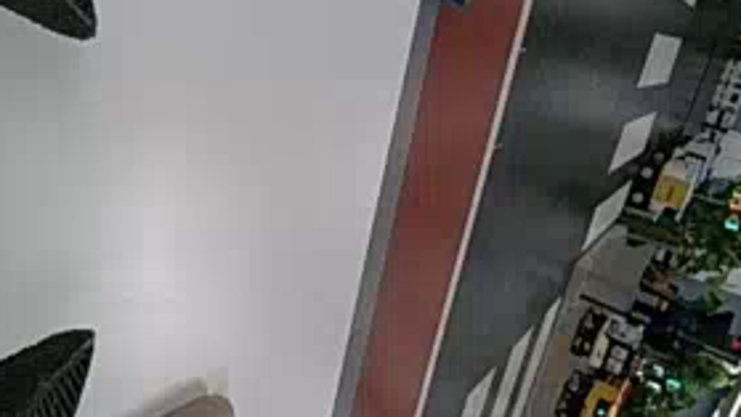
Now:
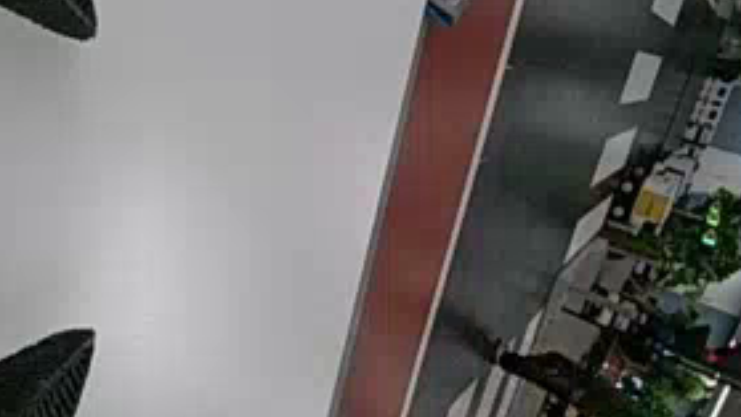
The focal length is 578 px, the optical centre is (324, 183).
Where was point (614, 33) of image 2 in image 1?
[631, 14]
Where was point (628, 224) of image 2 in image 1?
[647, 210]
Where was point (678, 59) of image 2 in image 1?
[698, 41]
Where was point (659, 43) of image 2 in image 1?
[679, 25]
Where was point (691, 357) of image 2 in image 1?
[714, 344]
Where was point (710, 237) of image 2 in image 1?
[733, 222]
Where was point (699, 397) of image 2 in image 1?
[723, 384]
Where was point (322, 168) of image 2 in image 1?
[319, 134]
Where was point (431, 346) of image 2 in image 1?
[448, 336]
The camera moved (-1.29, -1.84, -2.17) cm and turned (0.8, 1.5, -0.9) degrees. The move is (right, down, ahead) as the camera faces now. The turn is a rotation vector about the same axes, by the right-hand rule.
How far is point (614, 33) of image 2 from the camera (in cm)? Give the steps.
In image 1: (631, 14)
Lens distortion: small
Corrected for the turn = (631, 14) rotated by (-0.8, -1.5, 0.9) degrees = (613, 30)
Disparity in y = 30 - 33 = -3 px, too small to triangulate
Depth by eye ≈ 470.0 cm
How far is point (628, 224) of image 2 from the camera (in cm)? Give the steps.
In image 1: (647, 210)
Lens distortion: small
Corrected for the turn = (647, 210) rotated by (-0.8, -1.5, 0.9) degrees = (627, 223)
Disparity in x = 627 - 628 = -1 px, too small to triangulate
Depth by eye ≈ 813.8 cm
